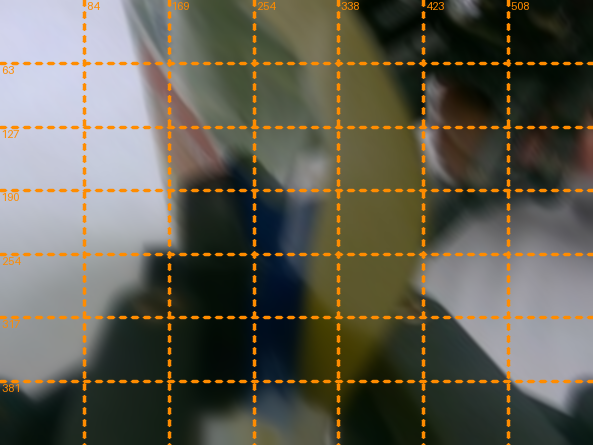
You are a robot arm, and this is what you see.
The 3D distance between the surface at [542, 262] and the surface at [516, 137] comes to 12.7 centimetres.
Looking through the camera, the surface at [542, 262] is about 31.7 centimetres away.
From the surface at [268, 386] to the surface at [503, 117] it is 16.0 centimetres.
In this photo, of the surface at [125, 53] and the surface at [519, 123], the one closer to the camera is the surface at [519, 123].
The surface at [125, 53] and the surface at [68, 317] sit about 23.1 centimetres from each other.
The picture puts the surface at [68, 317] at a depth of 19.3 centimetres.
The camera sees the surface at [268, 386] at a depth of 9.0 centimetres.
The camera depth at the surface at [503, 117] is 21.5 centimetres.
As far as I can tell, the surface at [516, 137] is 21.2 centimetres from the camera.
